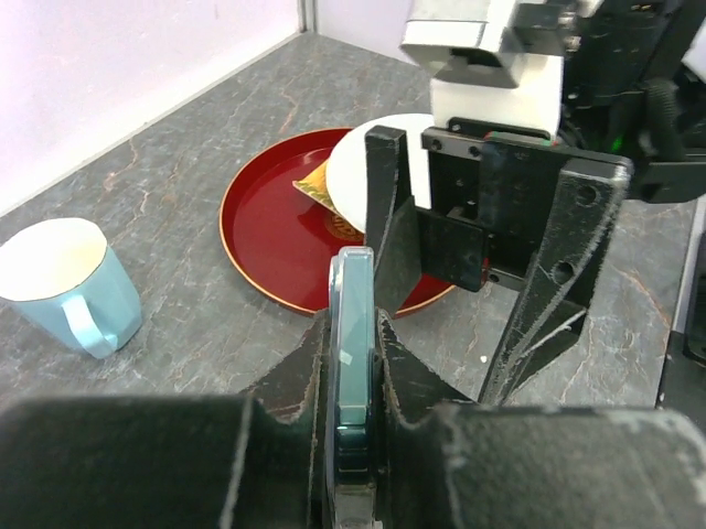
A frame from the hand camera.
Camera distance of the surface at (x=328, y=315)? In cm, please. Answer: ~13.5 centimeters
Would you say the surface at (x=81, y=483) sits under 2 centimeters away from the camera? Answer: Nope
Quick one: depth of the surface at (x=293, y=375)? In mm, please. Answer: ~89 millimeters
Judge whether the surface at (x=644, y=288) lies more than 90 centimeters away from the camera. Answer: Nope
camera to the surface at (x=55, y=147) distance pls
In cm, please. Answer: ~55.6 centimeters
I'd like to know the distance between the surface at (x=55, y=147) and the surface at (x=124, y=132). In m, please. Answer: ~0.090 meters
